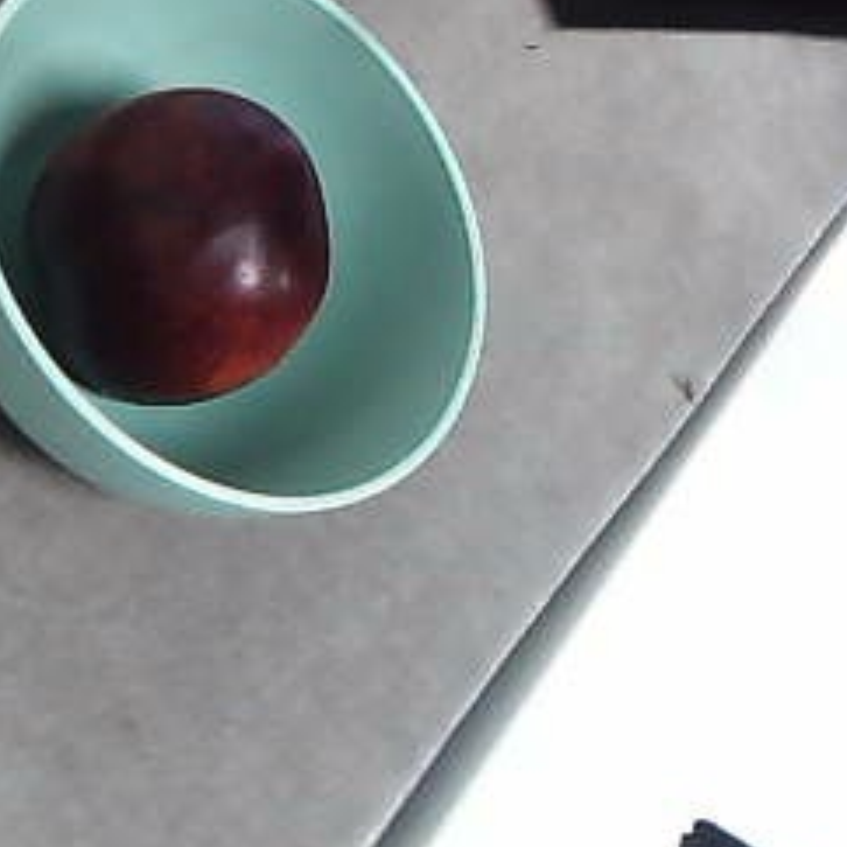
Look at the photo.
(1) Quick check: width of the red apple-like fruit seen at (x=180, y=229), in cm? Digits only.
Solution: 6
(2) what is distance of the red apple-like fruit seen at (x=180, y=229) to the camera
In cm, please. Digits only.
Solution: 30
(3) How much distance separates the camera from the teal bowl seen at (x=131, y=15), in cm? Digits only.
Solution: 34
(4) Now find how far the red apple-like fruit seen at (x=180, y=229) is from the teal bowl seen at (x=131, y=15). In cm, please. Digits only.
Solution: 7
